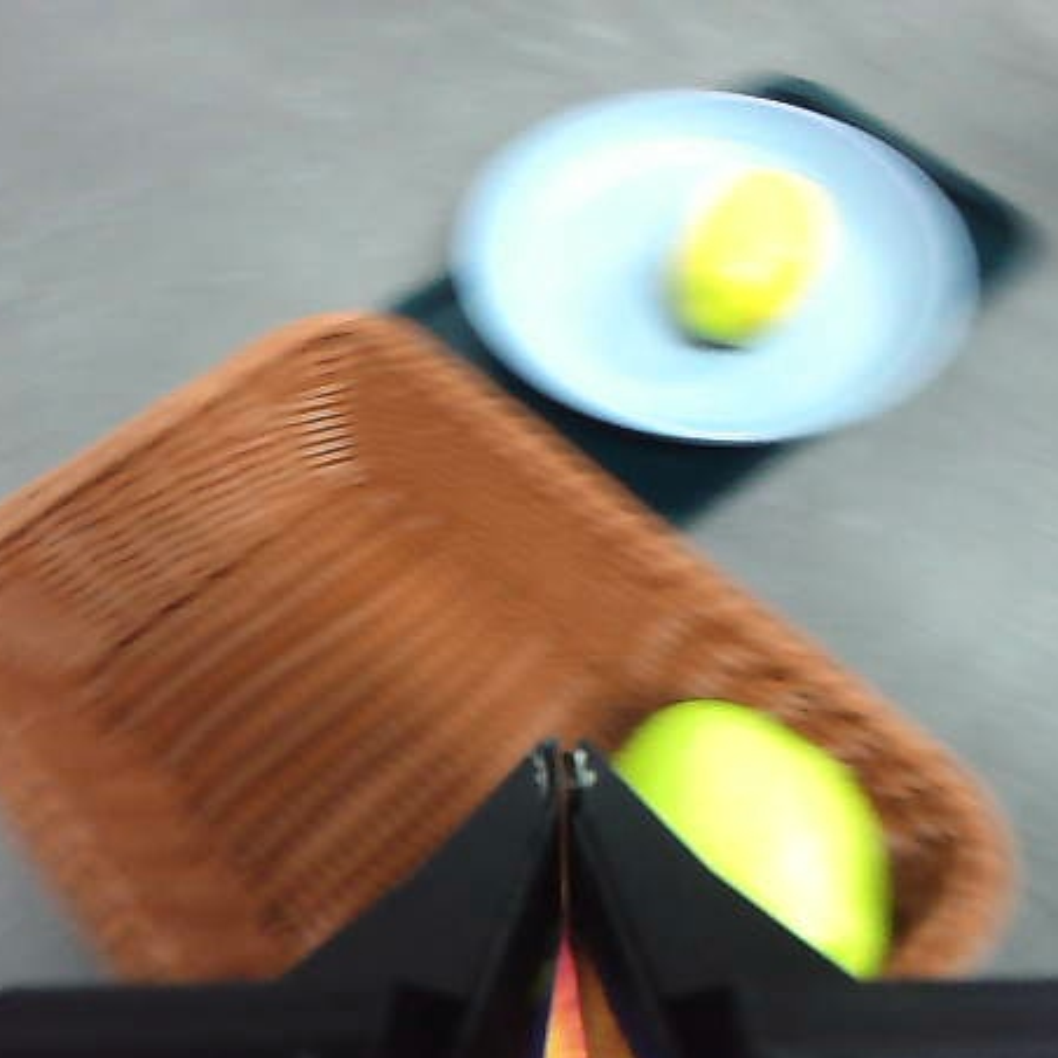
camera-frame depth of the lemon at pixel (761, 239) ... 16 inches.
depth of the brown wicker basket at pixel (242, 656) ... 15 inches.
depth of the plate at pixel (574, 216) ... 19 inches.
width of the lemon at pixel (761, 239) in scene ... 2 inches.
